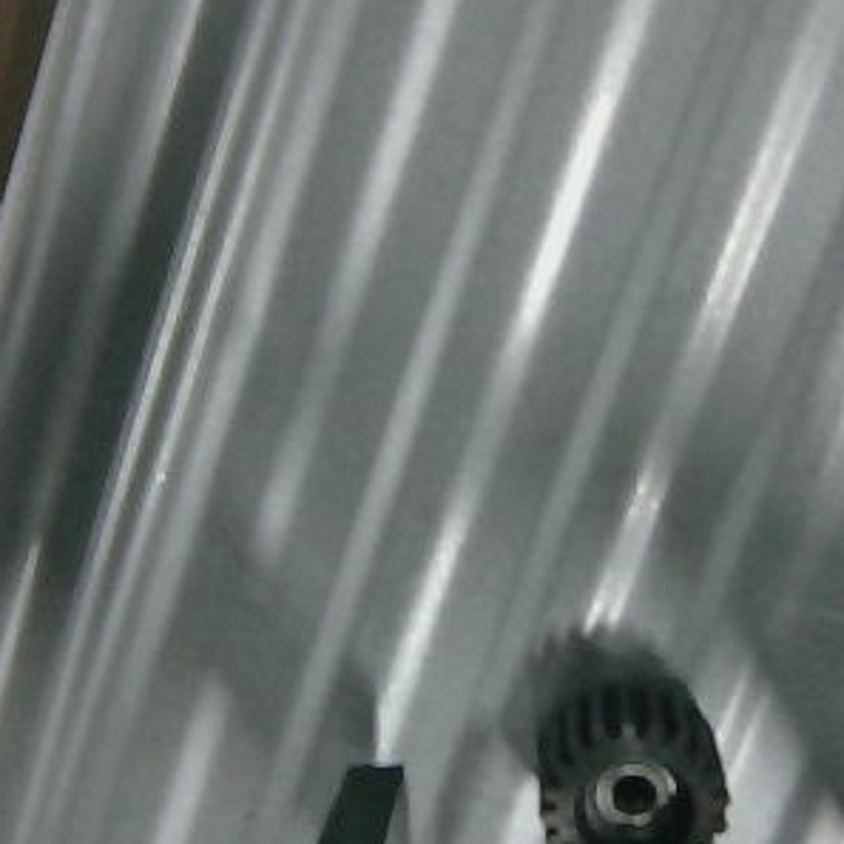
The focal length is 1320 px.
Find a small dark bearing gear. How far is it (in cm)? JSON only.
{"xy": [629, 765], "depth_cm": 14.9}
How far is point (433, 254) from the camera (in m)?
0.146
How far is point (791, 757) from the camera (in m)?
0.159
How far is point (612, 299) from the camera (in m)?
0.148
